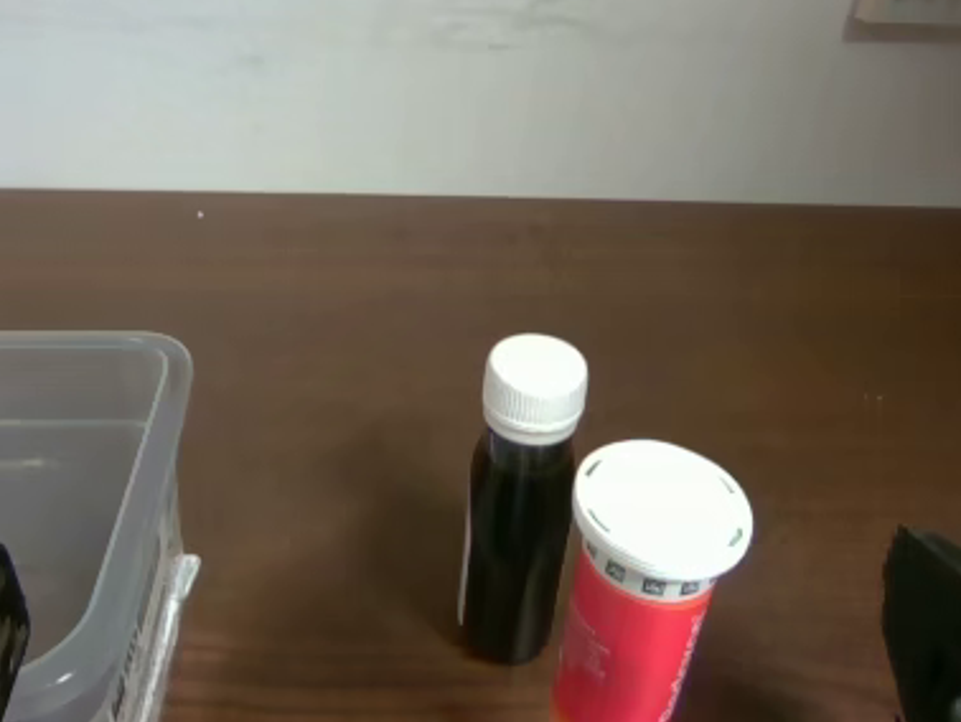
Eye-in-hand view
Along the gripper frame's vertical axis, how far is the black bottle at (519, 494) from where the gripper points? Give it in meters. down: 0.09
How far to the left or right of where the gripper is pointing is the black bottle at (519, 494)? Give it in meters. right: 0.03
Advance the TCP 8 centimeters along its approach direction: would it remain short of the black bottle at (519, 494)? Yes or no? yes
